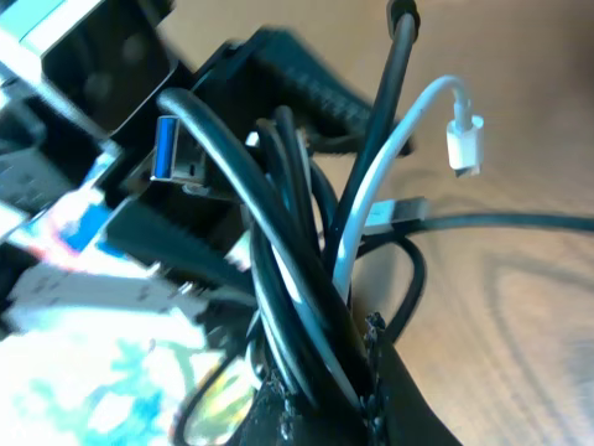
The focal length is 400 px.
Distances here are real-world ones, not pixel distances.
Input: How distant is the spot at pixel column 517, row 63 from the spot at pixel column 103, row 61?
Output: 0.321 m
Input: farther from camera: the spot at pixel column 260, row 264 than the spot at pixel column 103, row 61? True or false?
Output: False
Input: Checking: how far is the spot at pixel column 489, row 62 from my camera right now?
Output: 0.364 m
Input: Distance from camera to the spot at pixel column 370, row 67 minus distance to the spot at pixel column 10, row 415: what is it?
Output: -0.447 m
